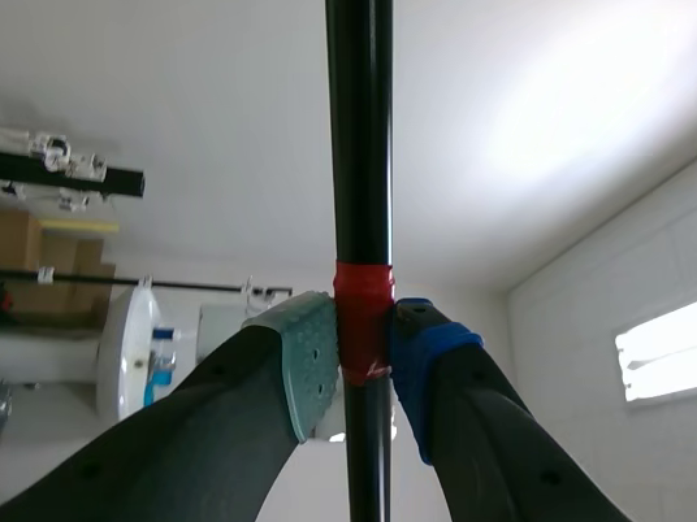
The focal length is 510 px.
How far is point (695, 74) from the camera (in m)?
1.405
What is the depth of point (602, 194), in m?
1.973
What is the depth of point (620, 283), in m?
2.096
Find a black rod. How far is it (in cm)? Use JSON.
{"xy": [358, 146], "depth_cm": 10.6}
